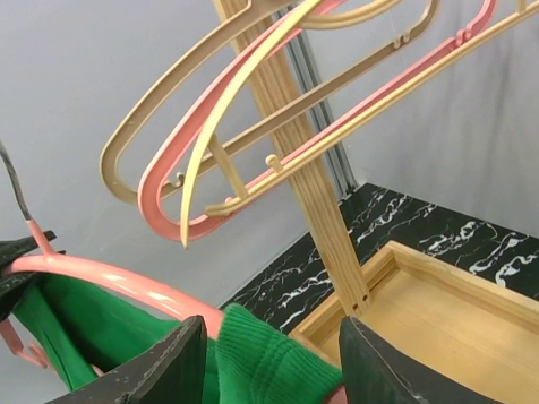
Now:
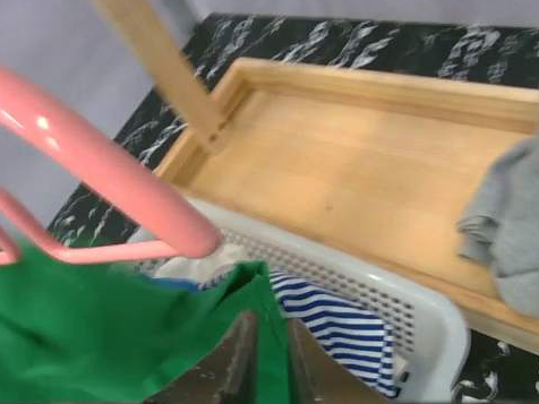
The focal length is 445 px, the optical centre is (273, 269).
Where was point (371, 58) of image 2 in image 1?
[515, 270]
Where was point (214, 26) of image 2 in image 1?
[369, 196]
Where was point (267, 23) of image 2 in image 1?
[419, 207]
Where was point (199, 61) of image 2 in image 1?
[351, 225]
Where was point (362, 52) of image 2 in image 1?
[508, 263]
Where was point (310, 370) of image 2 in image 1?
on the gripper
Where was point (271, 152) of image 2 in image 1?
[406, 334]
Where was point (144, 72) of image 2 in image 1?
[298, 219]
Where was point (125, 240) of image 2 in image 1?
hidden
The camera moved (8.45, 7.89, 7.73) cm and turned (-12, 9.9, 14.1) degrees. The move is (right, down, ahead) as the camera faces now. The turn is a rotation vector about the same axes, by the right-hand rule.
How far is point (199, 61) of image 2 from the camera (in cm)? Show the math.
In image 1: (351, 225)
Lens distortion: small
With the camera's turn undone = (351, 225) rotated by (12, -9.9, -14.1) degrees = (250, 120)
Parallax in y = 120 - 61 = 59 px
Pixels from centre = 120 - 269 = -149 px
Depth = (focal length × move down - pixels from centre × move ahead) / parallax = (445 × 7.89 - (-149) × 7.73) / 59 = (3511.05 - (-1151.77)) / 59 = 4662.82 / 59 = 79.0 cm
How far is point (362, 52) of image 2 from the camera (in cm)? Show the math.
In image 1: (508, 263)
Lens distortion: small
With the camera's turn undone = (508, 263) rotated by (12, -9.9, -14.1) degrees = (405, 126)
Parallax in y = 126 - 52 = 74 px
Pixels from centre = 126 - 269 = -143 px
Depth = (focal length × move down - pixels from centre × move ahead) / parallax = (445 × 7.89 - (-143) × 7.73) / 74 = (3511.05 - (-1105.39)) / 74 = 4616.44 / 74 = 62.4 cm
